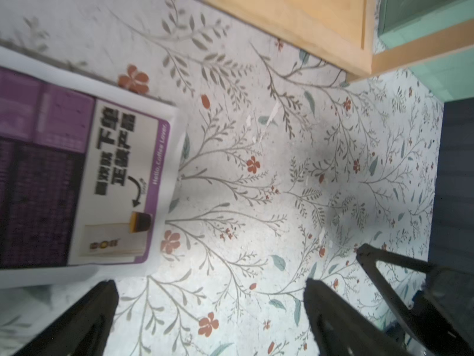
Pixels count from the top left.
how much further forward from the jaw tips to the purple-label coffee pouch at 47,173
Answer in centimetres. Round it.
The purple-label coffee pouch at 47,173: 2 cm.
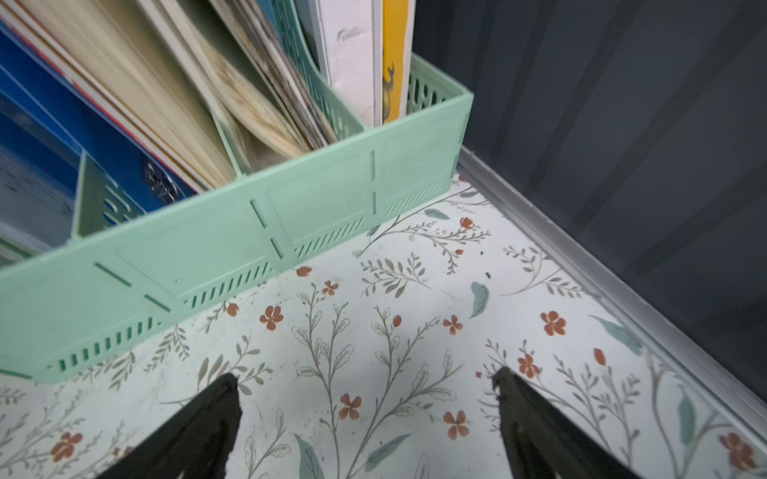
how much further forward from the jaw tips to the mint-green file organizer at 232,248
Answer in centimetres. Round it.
The mint-green file organizer at 232,248: 10 cm.
